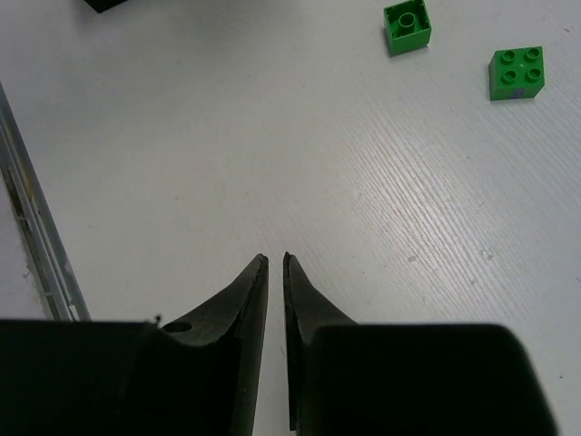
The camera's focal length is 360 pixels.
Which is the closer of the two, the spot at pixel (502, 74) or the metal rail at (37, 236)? the spot at pixel (502, 74)
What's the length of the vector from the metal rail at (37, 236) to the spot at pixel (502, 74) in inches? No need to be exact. roughly 18 inches
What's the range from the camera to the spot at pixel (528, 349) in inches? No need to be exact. roughly 10 inches
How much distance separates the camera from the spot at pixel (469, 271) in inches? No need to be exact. roughly 11 inches
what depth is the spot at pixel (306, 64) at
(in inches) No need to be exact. roughly 13 inches
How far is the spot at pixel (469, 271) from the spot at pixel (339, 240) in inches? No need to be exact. roughly 4 inches
